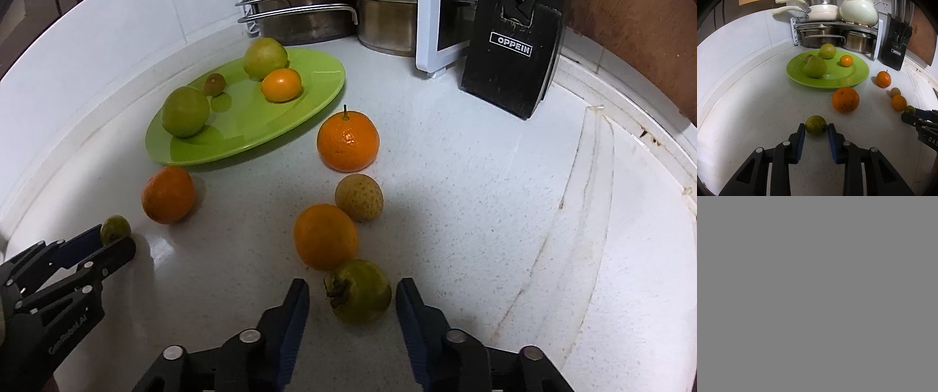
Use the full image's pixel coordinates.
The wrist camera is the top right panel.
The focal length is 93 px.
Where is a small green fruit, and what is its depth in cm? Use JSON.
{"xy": [815, 125], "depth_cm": 11.0}
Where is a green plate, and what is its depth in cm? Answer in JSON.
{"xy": [847, 81], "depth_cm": 17.5}
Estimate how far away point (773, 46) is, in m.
0.341
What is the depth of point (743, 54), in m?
0.245
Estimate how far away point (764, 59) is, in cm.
32.9
